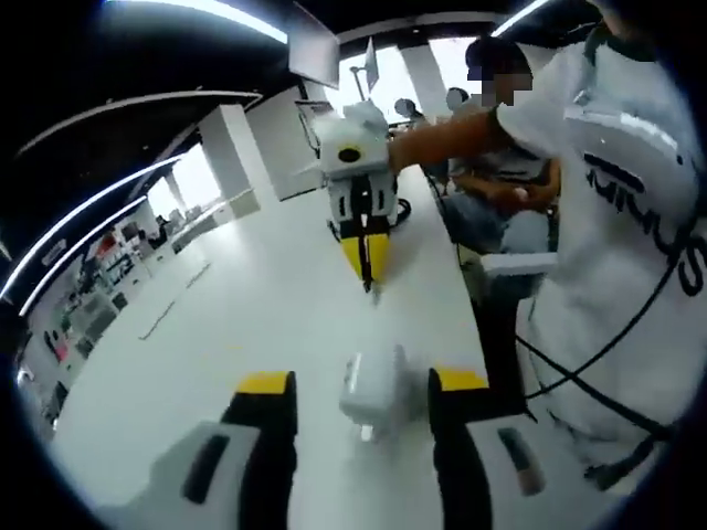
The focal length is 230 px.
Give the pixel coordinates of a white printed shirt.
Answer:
(619,221)

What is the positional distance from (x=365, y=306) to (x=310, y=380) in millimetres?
93

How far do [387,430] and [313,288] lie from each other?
202mm

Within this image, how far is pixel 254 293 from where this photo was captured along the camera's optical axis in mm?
335

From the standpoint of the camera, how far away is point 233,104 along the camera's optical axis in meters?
3.621

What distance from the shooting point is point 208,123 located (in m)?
3.297

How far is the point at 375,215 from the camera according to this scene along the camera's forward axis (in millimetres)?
256

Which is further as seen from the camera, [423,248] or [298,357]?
[423,248]

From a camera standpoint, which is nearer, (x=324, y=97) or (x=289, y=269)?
(x=289, y=269)

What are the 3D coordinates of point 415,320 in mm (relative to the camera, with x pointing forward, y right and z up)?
(197, 51, -50)

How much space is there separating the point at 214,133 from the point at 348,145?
193.56 inches

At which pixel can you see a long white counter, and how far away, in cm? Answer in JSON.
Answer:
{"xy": [243, 320], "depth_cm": 28.1}

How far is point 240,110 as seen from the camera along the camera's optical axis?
11.951 feet

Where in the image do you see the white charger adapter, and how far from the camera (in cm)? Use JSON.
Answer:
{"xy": [373, 384], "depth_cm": 11.8}

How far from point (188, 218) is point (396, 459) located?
19.385 feet

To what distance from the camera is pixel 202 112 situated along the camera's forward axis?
311.2 centimetres

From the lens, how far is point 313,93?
3.987 metres

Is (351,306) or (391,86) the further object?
(391,86)

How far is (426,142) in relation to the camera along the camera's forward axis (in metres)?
0.319

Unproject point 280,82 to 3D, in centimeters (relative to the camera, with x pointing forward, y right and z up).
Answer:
(362.7, -165.4, 386.4)
